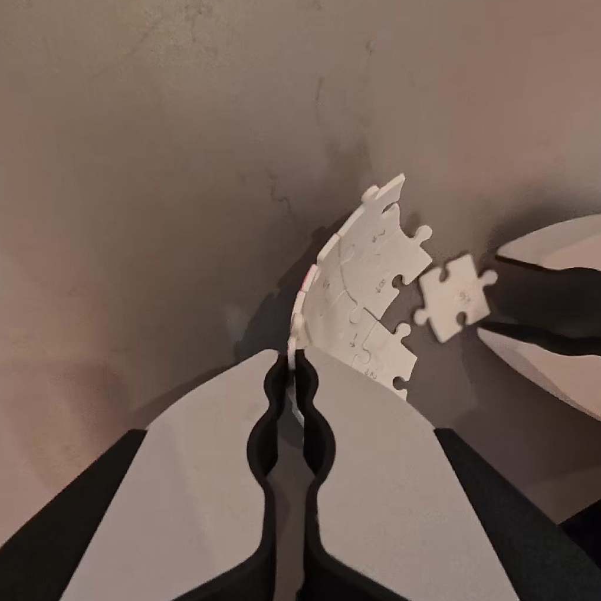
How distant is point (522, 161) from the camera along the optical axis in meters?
0.196

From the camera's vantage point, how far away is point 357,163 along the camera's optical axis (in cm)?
17.4

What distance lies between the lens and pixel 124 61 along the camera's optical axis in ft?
0.479

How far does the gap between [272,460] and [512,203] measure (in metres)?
0.150

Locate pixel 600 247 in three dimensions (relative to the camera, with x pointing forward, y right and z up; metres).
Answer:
(0.165, 0.100, 0.015)

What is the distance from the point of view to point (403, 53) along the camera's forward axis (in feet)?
0.566

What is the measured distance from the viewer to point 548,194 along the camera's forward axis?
20.3cm

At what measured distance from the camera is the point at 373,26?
0.168m

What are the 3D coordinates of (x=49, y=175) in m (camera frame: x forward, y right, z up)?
(0.144, -0.072, 0.033)

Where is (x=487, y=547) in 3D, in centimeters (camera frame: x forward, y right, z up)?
(6.6, 2.8, -3.7)

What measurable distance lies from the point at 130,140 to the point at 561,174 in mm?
162

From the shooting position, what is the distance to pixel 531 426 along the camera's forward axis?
0.229m

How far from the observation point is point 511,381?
0.219m

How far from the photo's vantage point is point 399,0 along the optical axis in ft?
0.554
